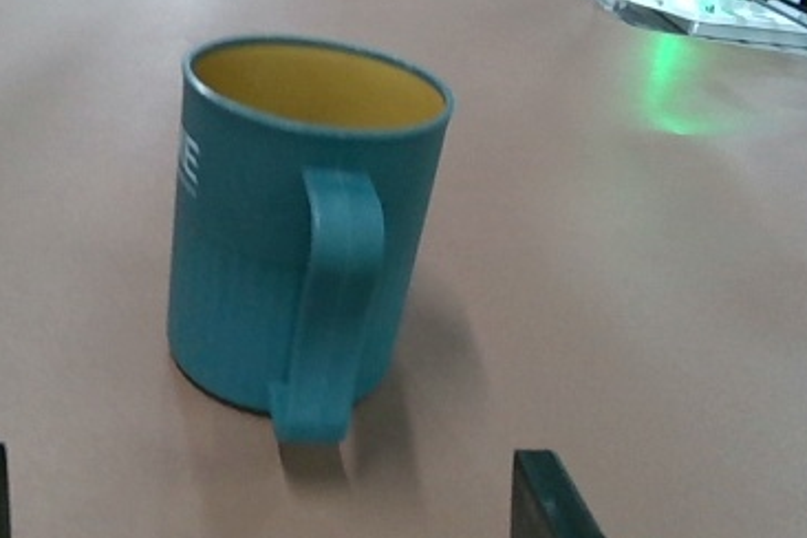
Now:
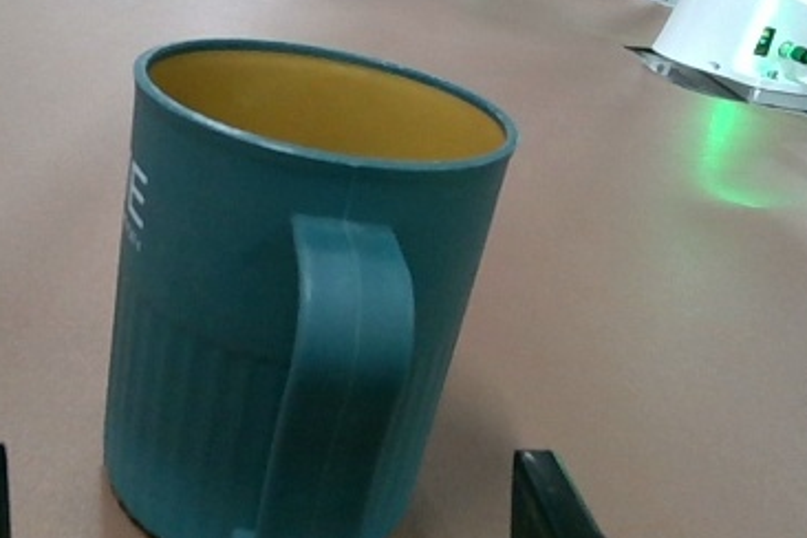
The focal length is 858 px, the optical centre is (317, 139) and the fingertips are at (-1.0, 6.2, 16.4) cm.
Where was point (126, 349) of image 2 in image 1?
[187, 266]
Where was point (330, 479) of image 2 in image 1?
[335, 336]
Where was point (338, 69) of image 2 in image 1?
[325, 55]
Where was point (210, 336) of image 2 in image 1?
[250, 252]
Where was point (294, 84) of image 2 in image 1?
[294, 69]
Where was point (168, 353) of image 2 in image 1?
[219, 267]
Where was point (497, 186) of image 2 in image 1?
[440, 142]
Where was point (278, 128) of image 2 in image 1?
[287, 106]
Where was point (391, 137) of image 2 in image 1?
[366, 108]
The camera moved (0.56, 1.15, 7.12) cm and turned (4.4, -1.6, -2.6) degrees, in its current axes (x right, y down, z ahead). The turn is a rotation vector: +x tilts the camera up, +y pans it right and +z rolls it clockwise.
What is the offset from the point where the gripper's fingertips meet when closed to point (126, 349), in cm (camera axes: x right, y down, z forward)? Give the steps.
In image 1: (187, 266)
Lens distortion: small
Without the rotation = (187, 266) rotated by (-4.4, 1.6, 2.6) degrees = (203, 328)
Shift in x = 203 - 126 = 77 px
Pixels from centre = 203 - 317 = -114 px
Depth = (focal length * move right - pixels from centre * move ahead) / shift = (858 * 0.56 - (-114) * 7.12) / 77 = (480.48 - (-811.68)) / 77 = 1292.16 / 77 = 16.8 cm
Right of the camera = (x - centre x) * depth / focal length = (126 - 317) * 16.8 / 858 = -3.7 cm
Down from the camera = (y - centre y) * depth / focal length = (349 - 139) * 16.8 / 858 = 4.1 cm
Offset = (right, down, depth) - fingertips = (-3.7, 4.1, 16.8) - (-1.0, 6.2, 16.4) = (-2.7, -2.1, 0.4) cm
Between the fingers? no
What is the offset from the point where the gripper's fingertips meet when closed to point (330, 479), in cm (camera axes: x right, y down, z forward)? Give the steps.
In image 1: (335, 336)
Lens distortion: small
Without the rotation = (335, 336) rotated by (-4.4, 1.6, 2.6) degrees = (349, 408)
Shift in y = 408 - 479 = -71 px
Pixels from centre = 408 - 139 = 269 px
Depth = (focal length * move down - pixels from centre * move ahead) / shift = (858 * 1.15 - 269 * 7.12) / (-71) = (986.7 - 1915.28) / (-71) = -928.58 / (-71) = 13.1 cm
Right of the camera = (x - centre x) * depth / focal length = (330 - 317) * 13.1 / 858 = 0.2 cm
Down from the camera = (y - centre y) * depth / focal length = (479 - 139) * 13.1 / 858 = 5.2 cm
Offset = (right, down, depth) - fingertips = (0.2, 5.2, 13.1) - (-1.0, 6.2, 16.4) = (1.2, -1.0, -3.3) cm
Between the fingers? maybe
